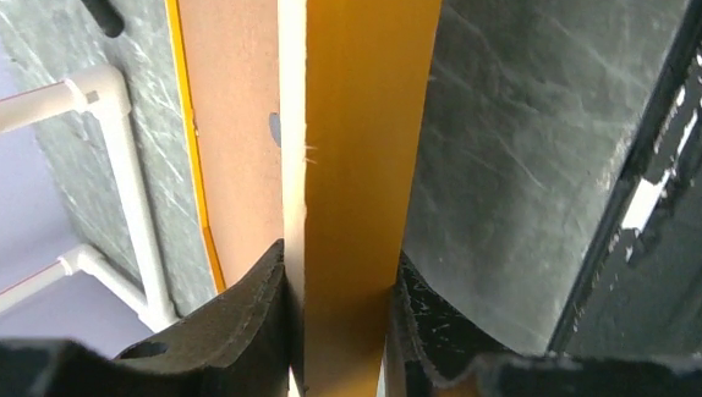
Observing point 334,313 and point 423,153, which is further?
point 423,153

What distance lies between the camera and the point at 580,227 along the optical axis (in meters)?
0.272

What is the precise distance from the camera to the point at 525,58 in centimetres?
24.6

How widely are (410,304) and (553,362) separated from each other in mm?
66

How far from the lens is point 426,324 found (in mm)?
88

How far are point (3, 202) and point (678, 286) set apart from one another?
811mm

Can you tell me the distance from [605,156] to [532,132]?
0.120 ft

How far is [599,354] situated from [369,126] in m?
0.271

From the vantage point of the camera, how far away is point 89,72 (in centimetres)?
47.1

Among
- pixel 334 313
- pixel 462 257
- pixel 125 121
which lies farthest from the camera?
pixel 125 121

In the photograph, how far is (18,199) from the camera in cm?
75.9

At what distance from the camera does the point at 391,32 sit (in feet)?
0.299

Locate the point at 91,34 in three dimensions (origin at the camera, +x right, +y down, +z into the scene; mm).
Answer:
(-244, -154, 497)

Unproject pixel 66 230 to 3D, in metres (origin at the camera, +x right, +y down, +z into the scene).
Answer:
(-0.447, 0.050, 0.840)

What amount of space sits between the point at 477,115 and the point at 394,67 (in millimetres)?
193

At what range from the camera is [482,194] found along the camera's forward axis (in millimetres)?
302

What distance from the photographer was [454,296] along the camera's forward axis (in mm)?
360

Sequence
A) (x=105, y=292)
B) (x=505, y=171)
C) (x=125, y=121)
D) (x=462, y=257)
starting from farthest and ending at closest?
(x=105, y=292) → (x=125, y=121) → (x=462, y=257) → (x=505, y=171)

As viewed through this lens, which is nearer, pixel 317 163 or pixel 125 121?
pixel 317 163

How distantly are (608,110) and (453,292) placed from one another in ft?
0.553

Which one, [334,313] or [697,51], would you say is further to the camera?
[697,51]

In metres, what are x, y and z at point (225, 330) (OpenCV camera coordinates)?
(-0.020, 0.021, 0.086)

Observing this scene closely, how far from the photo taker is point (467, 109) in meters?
0.279
